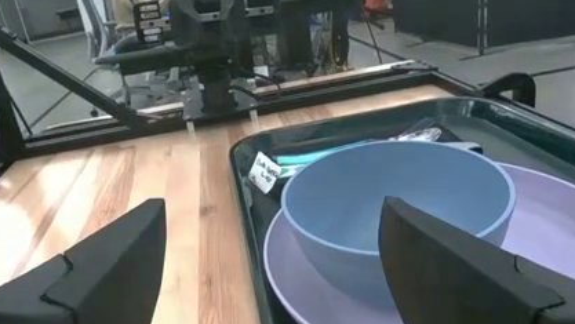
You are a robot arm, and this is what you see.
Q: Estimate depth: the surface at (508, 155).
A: 0.519 m
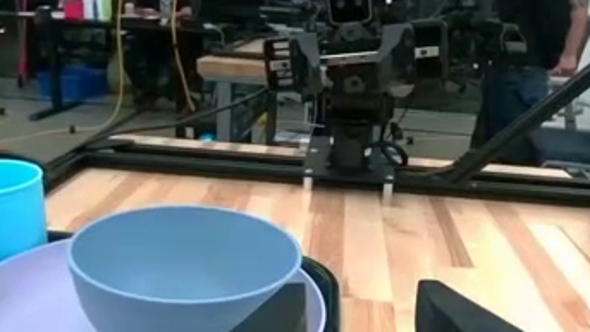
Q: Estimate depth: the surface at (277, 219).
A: 0.632 m
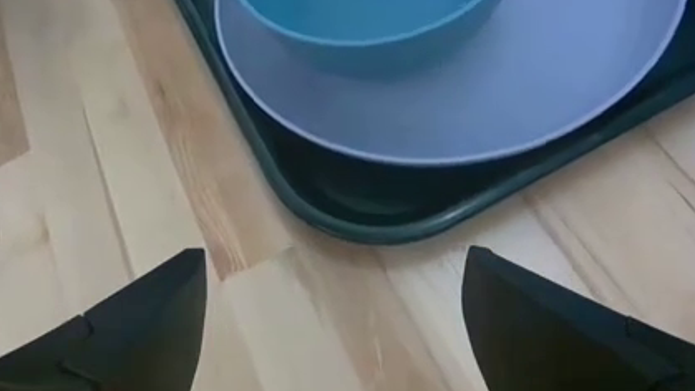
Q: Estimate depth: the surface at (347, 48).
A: 0.236 m
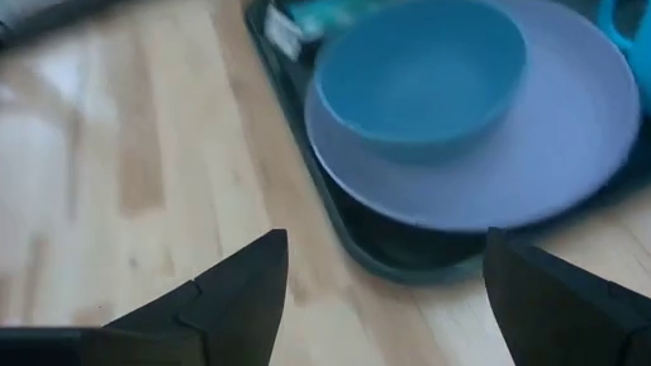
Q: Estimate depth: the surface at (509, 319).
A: 0.090 m
